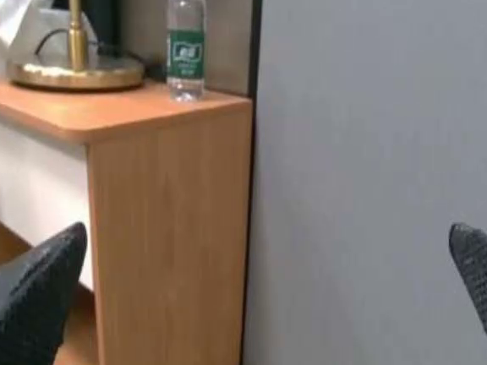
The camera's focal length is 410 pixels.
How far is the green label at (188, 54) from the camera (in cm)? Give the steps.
True span ~ 5.5 cm
Edge pixels: (167, 54), (204, 54)
Span in the image = 204 - 167 = 37 px
Depth = focal length * true span / span in the image = 410 * 5.5 / 37 = 60.9 cm
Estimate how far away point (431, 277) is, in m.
0.555
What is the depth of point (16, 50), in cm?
73.1
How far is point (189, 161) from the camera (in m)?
0.594
